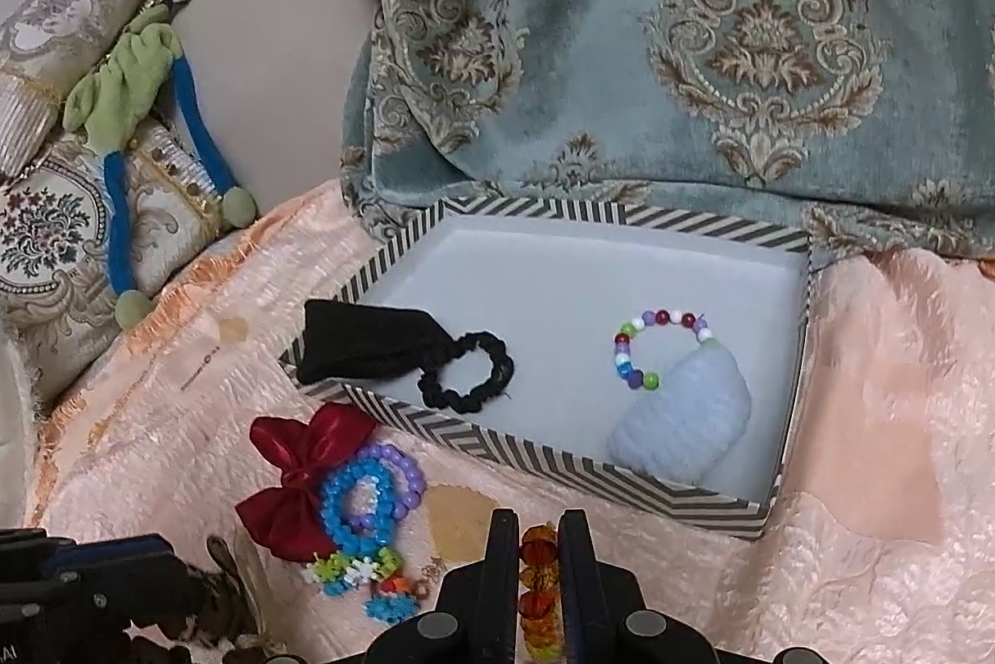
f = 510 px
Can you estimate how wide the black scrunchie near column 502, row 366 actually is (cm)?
Approx. 6.1 centimeters.

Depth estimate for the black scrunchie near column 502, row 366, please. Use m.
Approx. 0.318 meters.

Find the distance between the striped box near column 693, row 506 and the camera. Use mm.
Approx. 214 millimeters.

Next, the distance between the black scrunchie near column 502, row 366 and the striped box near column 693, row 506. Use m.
Approx. 0.154 meters.

